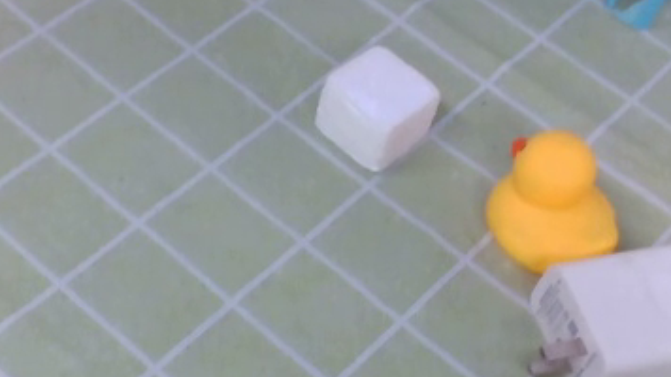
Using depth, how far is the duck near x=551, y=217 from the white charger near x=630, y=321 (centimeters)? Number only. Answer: 5.2
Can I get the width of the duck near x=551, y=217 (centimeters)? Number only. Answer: 4.2
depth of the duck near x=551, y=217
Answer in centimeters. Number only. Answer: 42.9
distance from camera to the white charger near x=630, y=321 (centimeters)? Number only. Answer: 40.0
